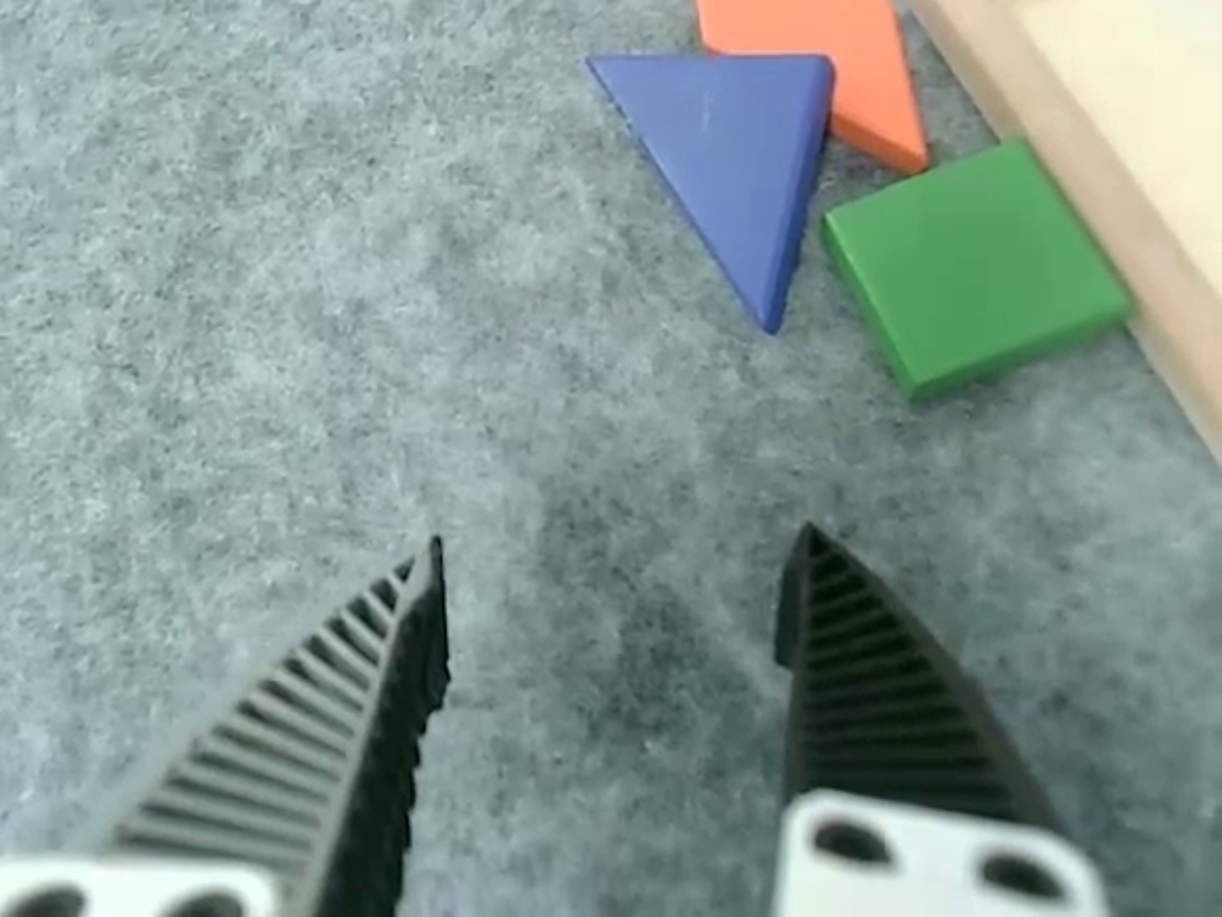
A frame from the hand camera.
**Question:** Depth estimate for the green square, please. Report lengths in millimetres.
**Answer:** About 155 millimeters.

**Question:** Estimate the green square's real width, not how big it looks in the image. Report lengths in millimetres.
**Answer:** Close to 37 millimeters.

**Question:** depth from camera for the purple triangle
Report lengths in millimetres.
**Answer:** 170 millimeters from the camera.

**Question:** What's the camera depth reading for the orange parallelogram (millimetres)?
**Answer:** It's 178 millimeters away.

